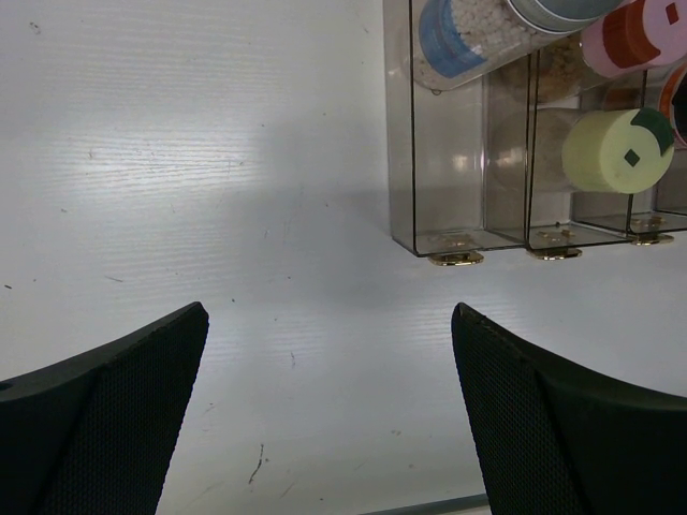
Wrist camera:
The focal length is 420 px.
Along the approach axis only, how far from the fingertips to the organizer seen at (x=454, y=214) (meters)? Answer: 0.164 m.
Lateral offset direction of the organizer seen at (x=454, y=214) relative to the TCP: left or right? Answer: Right.
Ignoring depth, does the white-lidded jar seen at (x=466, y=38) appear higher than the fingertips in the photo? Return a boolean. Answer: True.
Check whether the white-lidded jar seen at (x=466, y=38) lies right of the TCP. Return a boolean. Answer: True
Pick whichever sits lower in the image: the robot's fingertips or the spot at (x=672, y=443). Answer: The spot at (x=672, y=443).
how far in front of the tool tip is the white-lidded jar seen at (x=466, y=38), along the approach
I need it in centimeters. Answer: 14.4 cm.
